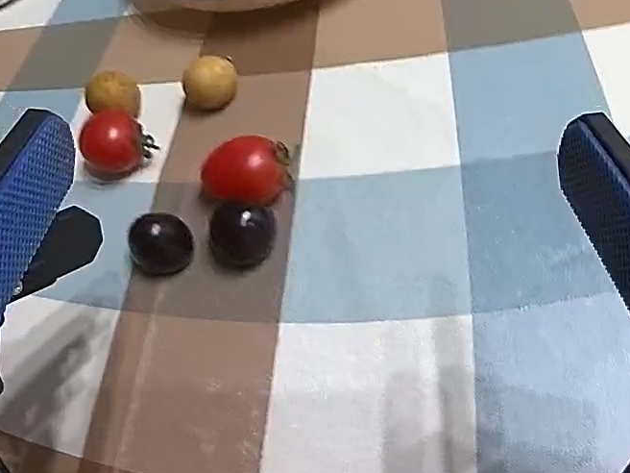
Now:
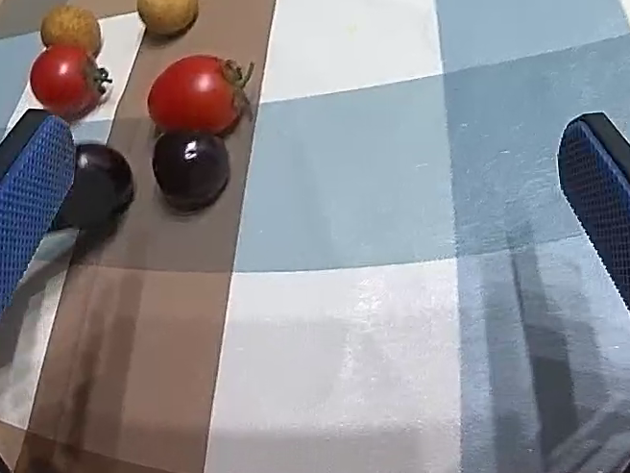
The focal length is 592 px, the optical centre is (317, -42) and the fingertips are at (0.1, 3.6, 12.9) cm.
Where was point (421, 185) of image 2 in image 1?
[443, 255]
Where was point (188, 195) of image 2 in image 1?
[240, 256]
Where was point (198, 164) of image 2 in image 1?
[252, 231]
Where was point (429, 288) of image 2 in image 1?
[450, 338]
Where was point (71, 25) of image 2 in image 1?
[116, 92]
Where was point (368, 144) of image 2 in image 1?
[397, 220]
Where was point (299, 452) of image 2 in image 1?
[337, 468]
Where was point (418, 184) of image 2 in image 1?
[440, 254]
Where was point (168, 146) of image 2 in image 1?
[224, 215]
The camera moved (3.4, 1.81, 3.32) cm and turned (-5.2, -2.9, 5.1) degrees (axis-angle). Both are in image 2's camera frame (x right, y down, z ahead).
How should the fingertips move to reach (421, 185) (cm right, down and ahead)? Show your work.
Match in image 1: (443, 255)
Lens distortion: too large to triangulate
Depth ~ 17.2 cm
Right of the camera ~ 3.2 cm
Down from the camera ~ 7.0 cm
Offset = (right, down, depth) - fingertips = (3.2, 7.0, 17.2) - (0.1, 3.6, 12.9) = (3.1, 3.4, 4.3) cm
Between the fingers? no
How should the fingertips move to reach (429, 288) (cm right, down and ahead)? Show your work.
Match in image 1: (450, 338)
Lens distortion: too large to triangulate
Depth ~ 14.6 cm
Right of the camera ~ 3.2 cm
Down from the camera ~ 9.3 cm
Offset = (right, down, depth) - fingertips = (3.2, 9.3, 14.6) - (0.1, 3.6, 12.9) = (3.1, 5.7, 1.7) cm
Between the fingers? no
